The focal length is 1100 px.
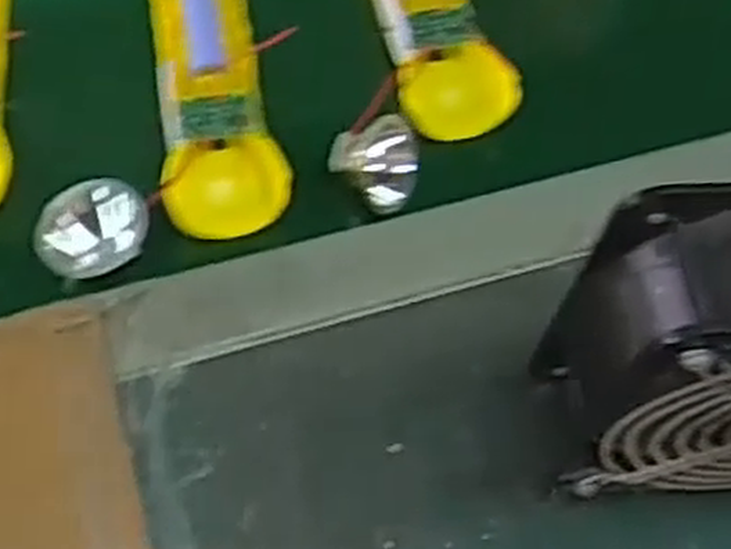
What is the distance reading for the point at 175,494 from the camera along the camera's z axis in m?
0.43

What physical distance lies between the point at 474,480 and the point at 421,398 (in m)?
0.04

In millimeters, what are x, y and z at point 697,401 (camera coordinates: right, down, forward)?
(103, 39, 352)

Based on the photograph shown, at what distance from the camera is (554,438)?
444mm

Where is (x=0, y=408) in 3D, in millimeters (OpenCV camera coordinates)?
(-140, 51, 415)

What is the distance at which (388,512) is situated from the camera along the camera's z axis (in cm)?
43.1

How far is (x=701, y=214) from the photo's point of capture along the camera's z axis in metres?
0.34

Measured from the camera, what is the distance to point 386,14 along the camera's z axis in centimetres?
51.3

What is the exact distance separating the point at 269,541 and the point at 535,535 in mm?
101

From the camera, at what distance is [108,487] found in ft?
1.35

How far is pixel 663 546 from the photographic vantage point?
1.393 ft

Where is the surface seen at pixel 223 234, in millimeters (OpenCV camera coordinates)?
(-61, -17, 468)

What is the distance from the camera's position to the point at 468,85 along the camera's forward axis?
1.649 ft

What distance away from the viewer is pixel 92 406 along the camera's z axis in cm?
42.4
